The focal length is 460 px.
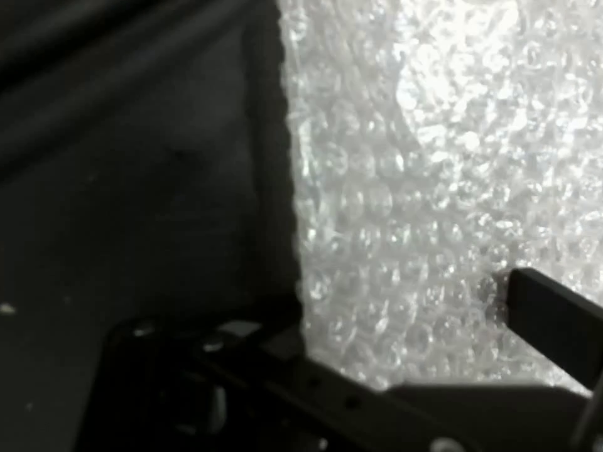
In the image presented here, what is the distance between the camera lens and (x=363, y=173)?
0.467 feet

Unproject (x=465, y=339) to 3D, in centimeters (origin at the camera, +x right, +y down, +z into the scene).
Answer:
(5.4, 3.8, 15.0)

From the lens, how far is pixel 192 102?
0.140 m

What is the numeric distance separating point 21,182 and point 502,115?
0.148 meters

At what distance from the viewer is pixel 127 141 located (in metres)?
0.137

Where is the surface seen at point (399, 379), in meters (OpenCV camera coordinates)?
(0.031, 0.049, 0.145)

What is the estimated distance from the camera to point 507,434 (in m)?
0.081

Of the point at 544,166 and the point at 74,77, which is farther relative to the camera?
the point at 544,166

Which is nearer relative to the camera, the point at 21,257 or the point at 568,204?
the point at 21,257

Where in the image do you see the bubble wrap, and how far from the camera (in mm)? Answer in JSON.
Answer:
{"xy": [413, 207], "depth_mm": 147}

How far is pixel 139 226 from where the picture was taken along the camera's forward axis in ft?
0.457

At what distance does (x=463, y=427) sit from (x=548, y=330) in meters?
0.065

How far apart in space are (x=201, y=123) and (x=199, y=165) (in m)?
0.013

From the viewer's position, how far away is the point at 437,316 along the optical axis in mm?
148

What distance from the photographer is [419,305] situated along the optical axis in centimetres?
14.7

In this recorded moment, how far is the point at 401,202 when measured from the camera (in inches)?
5.74

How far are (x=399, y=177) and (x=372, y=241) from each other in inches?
0.87
